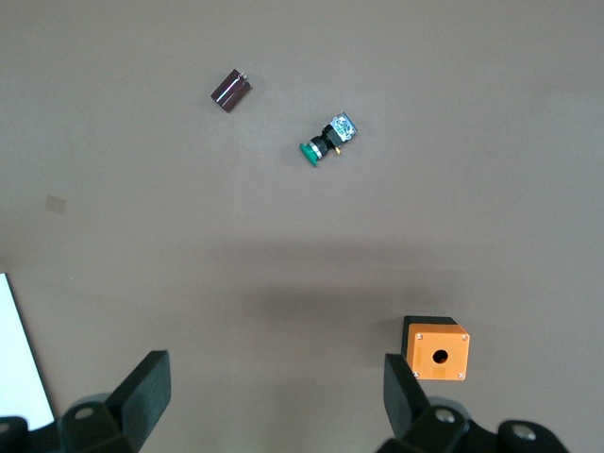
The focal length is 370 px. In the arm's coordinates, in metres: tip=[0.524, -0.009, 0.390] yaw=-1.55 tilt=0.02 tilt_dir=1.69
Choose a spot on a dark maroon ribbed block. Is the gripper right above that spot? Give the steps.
Dark maroon ribbed block: pixel (233, 87)
Spot straight below the gripper: (300, 236)
Error right in the picture ≈ -0.089 m
Error up in the picture ≈ 0.214 m
Picture right, in the arm's axes = (cos(yaw), sin(yaw)) = (cos(-1.55), sin(-1.55)) = (0.021, -1.000)
Picture up, in the arm's axes = (-sin(yaw), cos(yaw)) = (1.000, 0.021)
Move = error right × picture right + error up × picture up = -0.089 × (0.021, -1.000) + 0.214 × (1.000, 0.021) = (0.212, 0.093) m
Goal = tip + move = (0.524, -0.009) + (0.212, 0.093) = (0.736, 0.084) m
Distance to move = √(0.212² + 0.093²) = 0.232 m
Lined up (within 0.02 m)? 0.232 ≥ 0.02, so no
